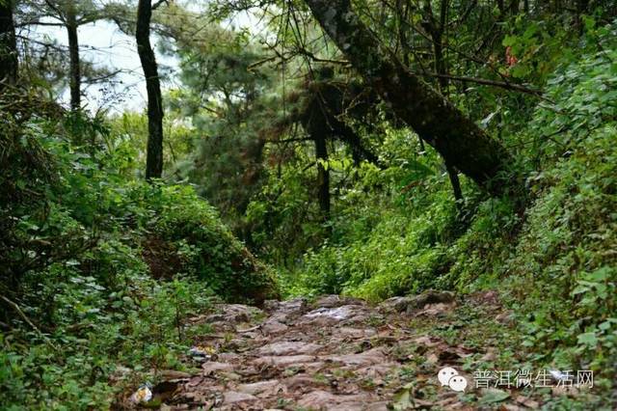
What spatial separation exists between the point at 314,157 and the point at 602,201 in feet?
43.5

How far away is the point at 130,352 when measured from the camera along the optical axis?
3.81 m

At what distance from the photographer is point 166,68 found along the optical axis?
11.8 meters

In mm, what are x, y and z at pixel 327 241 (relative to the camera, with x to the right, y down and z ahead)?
(459, 882, 13922)

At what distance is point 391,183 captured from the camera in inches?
443

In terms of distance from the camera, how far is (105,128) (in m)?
4.71

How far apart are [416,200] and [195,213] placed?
12.1 feet

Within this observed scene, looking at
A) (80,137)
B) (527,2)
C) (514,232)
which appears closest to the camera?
(80,137)

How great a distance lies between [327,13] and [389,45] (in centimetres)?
169

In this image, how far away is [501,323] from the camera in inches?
148

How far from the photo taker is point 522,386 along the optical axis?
2613mm

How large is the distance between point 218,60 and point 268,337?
9.26m

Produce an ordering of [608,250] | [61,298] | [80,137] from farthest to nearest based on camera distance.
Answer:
[80,137]
[61,298]
[608,250]

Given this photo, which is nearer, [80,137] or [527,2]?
[80,137]

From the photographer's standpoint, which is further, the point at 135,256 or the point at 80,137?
the point at 135,256

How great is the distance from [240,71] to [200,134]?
2.62m

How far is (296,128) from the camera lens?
49.4ft

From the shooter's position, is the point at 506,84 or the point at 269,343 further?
the point at 506,84

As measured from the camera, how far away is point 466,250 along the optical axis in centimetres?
666

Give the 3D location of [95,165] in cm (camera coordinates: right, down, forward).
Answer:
(-234, -44, 628)

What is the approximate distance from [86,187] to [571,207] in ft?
15.1

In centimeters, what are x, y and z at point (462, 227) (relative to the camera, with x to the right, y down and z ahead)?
(201, 28, 747)

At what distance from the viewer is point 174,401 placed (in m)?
3.05
